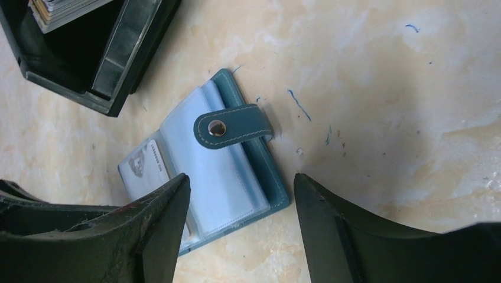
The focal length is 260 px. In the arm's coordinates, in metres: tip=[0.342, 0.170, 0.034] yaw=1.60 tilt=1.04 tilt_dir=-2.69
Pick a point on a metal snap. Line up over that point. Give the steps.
Metal snap: pixel (216, 127)
Spot straight below the gripper: (255, 176)
Error right in the picture ~ -0.009 m
Error up in the picture ~ 0.029 m
Picture right, in the arm's axes = (cos(yaw), sin(yaw)) = (cos(1.60), sin(1.60)) = (-0.029, 1.000)
Picture up, in the arm's axes = (-sin(yaw), cos(yaw)) = (-1.000, -0.029)
Move = error right * picture right + error up * picture up = -0.009 * (-0.029, 1.000) + 0.029 * (-1.000, -0.029) = (-0.029, -0.010) m
Goal = tip + move = (0.342, 0.170) + (-0.029, -0.010) = (0.313, 0.160) m
Distance to move = sqrt((-0.029)**2 + (-0.010)**2) = 0.031 m
Lined up before moving (within 0.02 m)? 0.031 >= 0.02, so no
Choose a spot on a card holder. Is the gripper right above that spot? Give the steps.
Card holder: pixel (238, 191)
Spot straight below the gripper: (255, 176)
Error right in the picture ~ -0.012 m
Error up in the picture ~ -0.011 m
Picture right, in the arm's axes = (cos(yaw), sin(yaw)) = (cos(1.60), sin(1.60)) = (-0.029, 1.000)
Picture up, in the arm's axes = (-sin(yaw), cos(yaw)) = (-1.000, -0.029)
Move = error right * picture right + error up * picture up = -0.012 * (-0.029, 1.000) + (-0.011) * (-1.000, -0.029) = (0.011, -0.012) m
Goal = tip + move = (0.342, 0.170) + (0.011, -0.012) = (0.353, 0.158) m
Distance to move = sqrt(0.011**2 + (-0.012)**2) = 0.016 m
Lined up (within 0.02 m)? 0.016 < 0.02, so yes
